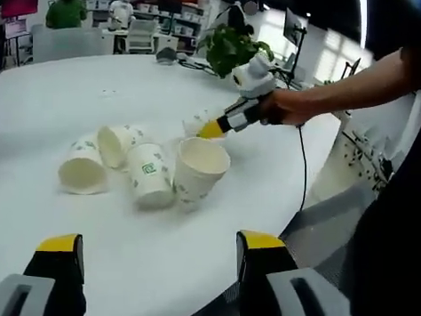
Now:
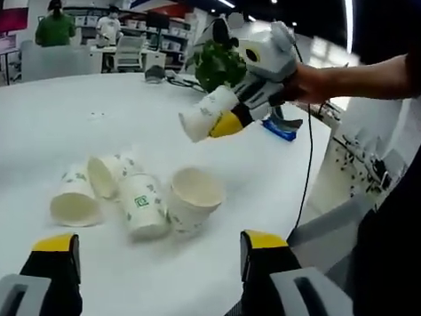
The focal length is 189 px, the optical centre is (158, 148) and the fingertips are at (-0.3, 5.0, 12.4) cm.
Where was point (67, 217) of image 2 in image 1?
[75, 185]
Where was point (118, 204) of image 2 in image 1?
[125, 174]
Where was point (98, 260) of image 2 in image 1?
[103, 226]
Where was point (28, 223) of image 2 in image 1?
[37, 191]
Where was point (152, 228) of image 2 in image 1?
[158, 195]
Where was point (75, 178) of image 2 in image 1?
[84, 145]
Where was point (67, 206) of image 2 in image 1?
[75, 173]
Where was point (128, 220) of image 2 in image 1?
[134, 187]
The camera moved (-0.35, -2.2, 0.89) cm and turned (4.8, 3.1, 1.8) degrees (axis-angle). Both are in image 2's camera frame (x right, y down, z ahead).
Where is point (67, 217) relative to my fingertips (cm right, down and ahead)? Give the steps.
In image 1: (75, 185)
Lens distortion: too large to triangulate
Estimated depth ≈ 24.4 cm
Right of the camera ≈ -13.5 cm
Down from the camera ≈ 10.3 cm
Offset = (right, down, depth) − fingertips = (-13.5, 10.3, 24.4) − (-0.3, 5.0, 12.4) = (-13.2, 5.3, 12.0) cm
Between the fingers? no
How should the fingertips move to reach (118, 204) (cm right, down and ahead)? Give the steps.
In image 1: (125, 174)
Lens distortion: too large to triangulate
Estimated depth ≈ 31.2 cm
Right of the camera ≈ -6.9 cm
Down from the camera ≈ 9.7 cm
Offset = (right, down, depth) − fingertips = (-6.9, 9.7, 31.2) − (-0.3, 5.0, 12.4) = (-6.6, 4.7, 18.8) cm
Between the fingers? no
